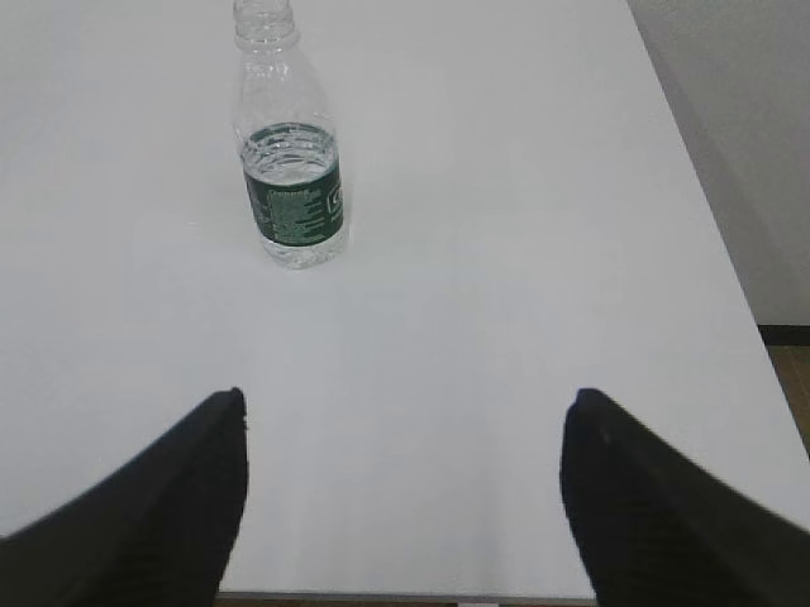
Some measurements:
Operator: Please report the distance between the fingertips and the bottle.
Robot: 262mm
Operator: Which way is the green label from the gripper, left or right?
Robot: Left
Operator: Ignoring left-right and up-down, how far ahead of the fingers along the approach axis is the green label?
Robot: 264mm
